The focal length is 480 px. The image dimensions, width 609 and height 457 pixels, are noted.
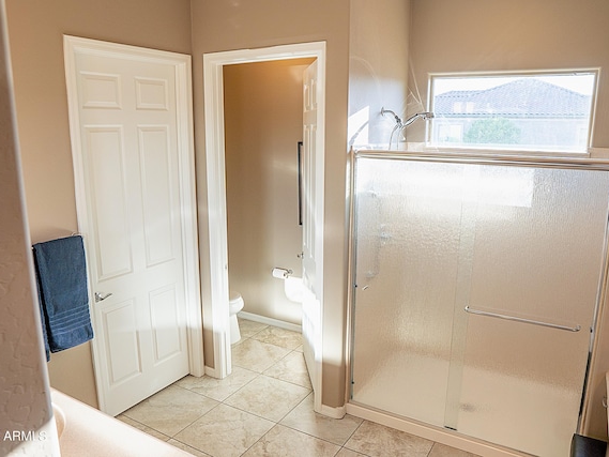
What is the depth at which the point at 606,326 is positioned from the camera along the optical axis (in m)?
2.23

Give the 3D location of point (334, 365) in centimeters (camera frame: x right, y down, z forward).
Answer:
(20, 90, 316)

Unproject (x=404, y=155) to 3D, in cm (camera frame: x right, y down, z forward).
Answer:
(59, -43, 282)

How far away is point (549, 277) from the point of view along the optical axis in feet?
8.24

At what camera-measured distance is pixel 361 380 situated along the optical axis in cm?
321

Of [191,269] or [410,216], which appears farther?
[191,269]

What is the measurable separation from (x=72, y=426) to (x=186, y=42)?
101 inches

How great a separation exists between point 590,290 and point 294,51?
2093mm

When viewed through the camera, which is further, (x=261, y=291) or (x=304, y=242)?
(x=261, y=291)

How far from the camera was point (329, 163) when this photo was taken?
9.61 feet

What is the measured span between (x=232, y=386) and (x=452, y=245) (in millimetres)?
1907

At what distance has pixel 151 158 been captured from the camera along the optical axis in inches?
124

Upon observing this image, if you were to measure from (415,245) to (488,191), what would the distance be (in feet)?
1.76

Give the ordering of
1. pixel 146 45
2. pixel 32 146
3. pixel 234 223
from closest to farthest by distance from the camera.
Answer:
pixel 32 146
pixel 146 45
pixel 234 223

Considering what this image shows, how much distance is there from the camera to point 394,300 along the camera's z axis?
3.04 meters

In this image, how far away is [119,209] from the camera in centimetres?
300

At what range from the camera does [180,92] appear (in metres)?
3.26

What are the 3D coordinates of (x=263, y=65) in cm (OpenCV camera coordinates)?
(-34, -137, 406)

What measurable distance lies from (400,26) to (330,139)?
1.27 meters

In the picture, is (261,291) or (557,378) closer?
(557,378)

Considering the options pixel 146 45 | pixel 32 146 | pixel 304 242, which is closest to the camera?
pixel 32 146

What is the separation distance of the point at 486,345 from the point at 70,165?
2551 millimetres

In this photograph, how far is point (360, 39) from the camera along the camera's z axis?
2.85m
